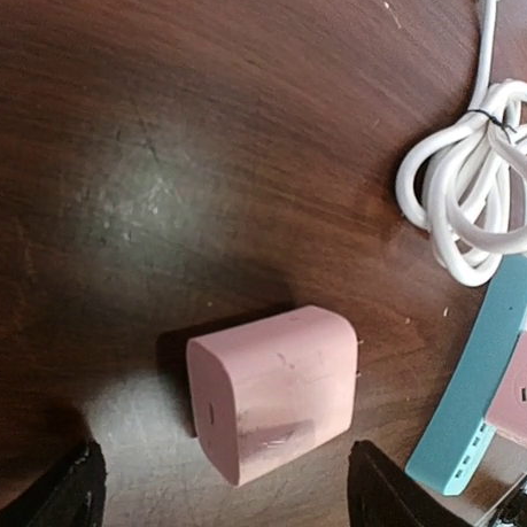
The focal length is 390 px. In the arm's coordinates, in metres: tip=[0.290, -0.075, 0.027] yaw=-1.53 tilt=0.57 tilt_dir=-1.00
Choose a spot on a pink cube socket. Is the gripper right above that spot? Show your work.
Pink cube socket: pixel (272, 380)
Where the gripper would land: (226, 463)
Offset right in the picture ≈ 0.010 m
Offset up in the picture ≈ 0.026 m
Picture right, in the arm's axes = (cos(yaw), sin(yaw)) = (cos(-1.53), sin(-1.53)) = (0.041, -0.999)
Picture up, in the arm's axes = (-sin(yaw), cos(yaw)) = (0.999, 0.041)
Move = offset right · picture right + offset up · picture up = 0.010 · (0.041, -0.999) + 0.026 · (0.999, 0.041) = (0.026, -0.009) m
New position = tip + move = (0.290, -0.075) + (0.026, -0.009) = (0.316, -0.084) m
Length of the move = √(0.026² + (-0.009)²) = 0.028 m
Lined up (within 0.02 m)? 0.028 ≥ 0.02, so no
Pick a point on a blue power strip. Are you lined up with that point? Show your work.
Blue power strip: pixel (446, 458)
Where the gripper would land: (226, 463)
Offset right in the picture ≈ 0.150 m
Offset up in the picture ≈ -0.070 m
Picture right, in the arm's axes = (cos(yaw), sin(yaw)) = (cos(-1.53), sin(-1.53)) = (0.041, -0.999)
Picture up, in the arm's axes = (-sin(yaw), cos(yaw)) = (0.999, 0.041)
Move = offset right · picture right + offset up · picture up = 0.150 · (0.041, -0.999) + (-0.070) · (0.999, 0.041) = (-0.064, -0.153) m
New position = tip + move = (0.290, -0.075) + (-0.064, -0.153) = (0.226, -0.228) m
Length of the move = √((-0.064)² + (-0.153)²) = 0.166 m
Lined up (within 0.02 m)? 0.166 ≥ 0.02, so no
